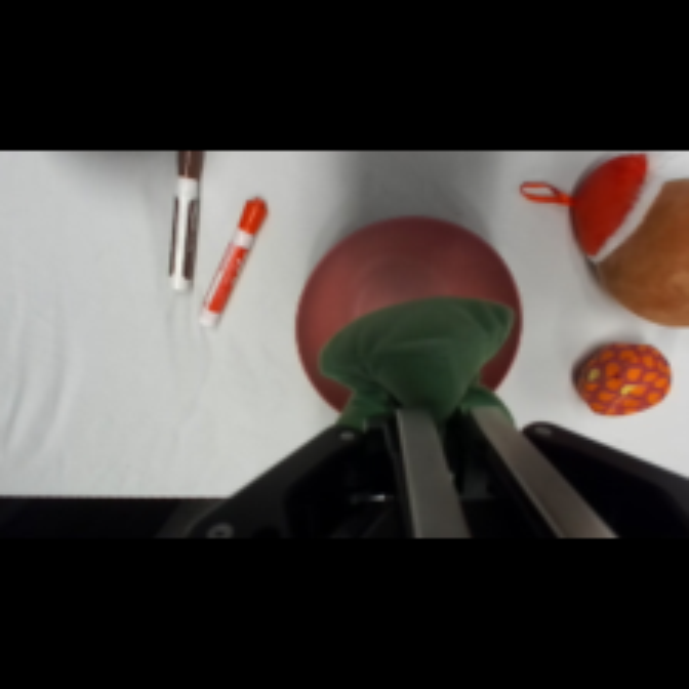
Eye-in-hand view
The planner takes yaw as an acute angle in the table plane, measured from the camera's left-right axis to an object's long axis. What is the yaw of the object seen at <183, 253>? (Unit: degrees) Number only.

78

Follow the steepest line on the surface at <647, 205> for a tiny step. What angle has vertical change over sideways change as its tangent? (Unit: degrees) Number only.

42

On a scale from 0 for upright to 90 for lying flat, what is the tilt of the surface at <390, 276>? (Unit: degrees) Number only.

83

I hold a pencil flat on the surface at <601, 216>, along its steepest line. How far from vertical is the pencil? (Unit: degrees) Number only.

33

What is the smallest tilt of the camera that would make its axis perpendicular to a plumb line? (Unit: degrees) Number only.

72

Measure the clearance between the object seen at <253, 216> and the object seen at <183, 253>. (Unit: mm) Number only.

15

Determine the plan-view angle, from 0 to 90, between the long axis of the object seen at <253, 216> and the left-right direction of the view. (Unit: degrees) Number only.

61

